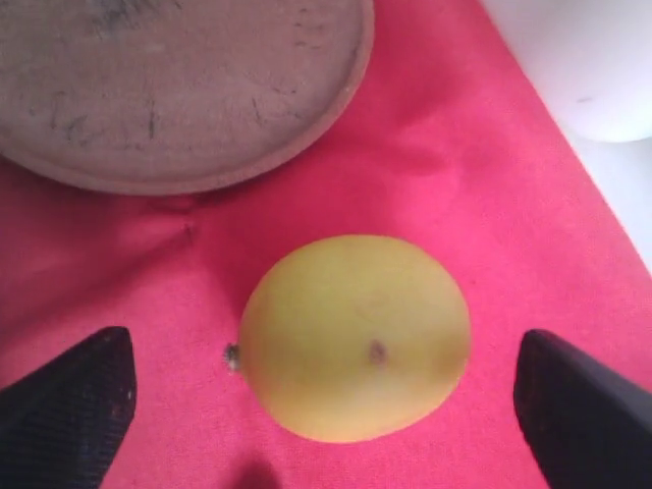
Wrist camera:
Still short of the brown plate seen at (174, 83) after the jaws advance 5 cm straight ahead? yes
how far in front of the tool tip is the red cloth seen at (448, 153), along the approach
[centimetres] 7.9 cm
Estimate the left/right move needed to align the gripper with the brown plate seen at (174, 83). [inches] 2.0 in left
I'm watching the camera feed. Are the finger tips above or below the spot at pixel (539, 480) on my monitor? above
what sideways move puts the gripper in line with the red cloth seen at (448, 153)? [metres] 0.047 m right
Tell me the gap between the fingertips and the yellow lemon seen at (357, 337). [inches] 0.5 in
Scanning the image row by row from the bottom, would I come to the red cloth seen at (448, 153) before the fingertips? no
